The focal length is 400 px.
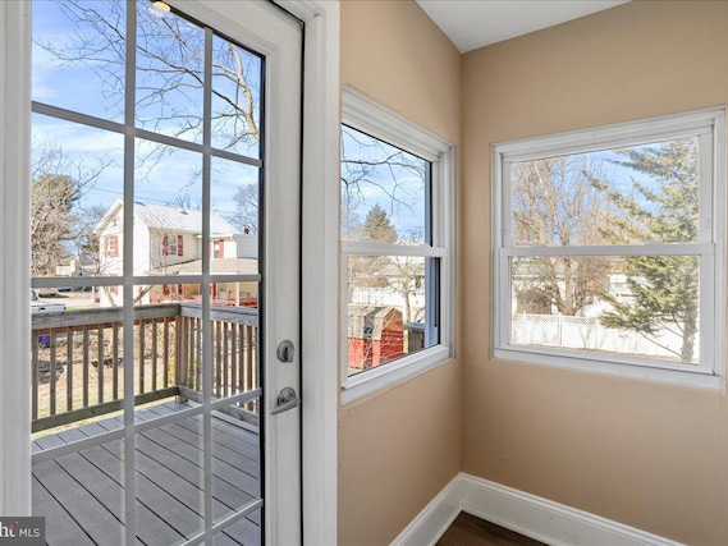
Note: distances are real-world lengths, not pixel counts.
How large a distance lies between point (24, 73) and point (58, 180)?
19cm

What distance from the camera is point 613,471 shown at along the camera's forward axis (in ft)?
6.04

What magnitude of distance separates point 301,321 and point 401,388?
0.67m

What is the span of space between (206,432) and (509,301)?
168 centimetres

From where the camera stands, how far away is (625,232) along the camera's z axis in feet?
6.13

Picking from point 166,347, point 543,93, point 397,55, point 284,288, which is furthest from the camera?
point 543,93

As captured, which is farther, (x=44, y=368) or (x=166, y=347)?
(x=166, y=347)

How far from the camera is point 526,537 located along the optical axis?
1.98 metres

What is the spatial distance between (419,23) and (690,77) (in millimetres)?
1176

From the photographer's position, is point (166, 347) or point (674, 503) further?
point (674, 503)

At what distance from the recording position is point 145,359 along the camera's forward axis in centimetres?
92

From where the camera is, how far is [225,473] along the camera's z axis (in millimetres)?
1093

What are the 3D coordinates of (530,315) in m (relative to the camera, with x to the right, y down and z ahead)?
(0.89, 0.23, 2.13)

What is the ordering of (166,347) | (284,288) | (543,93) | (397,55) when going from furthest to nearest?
(543,93) → (397,55) → (284,288) → (166,347)

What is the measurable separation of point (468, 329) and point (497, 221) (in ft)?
2.01

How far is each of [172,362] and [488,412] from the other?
68.8 inches

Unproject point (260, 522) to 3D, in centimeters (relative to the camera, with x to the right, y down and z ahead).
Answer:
(-31, 75, 119)

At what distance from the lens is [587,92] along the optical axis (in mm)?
1876

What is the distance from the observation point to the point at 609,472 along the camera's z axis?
185cm

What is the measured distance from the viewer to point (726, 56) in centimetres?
160

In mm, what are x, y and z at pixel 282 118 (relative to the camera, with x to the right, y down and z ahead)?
(-250, -473, 1212)

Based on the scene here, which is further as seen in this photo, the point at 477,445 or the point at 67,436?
the point at 477,445

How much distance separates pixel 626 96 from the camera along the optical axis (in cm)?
179
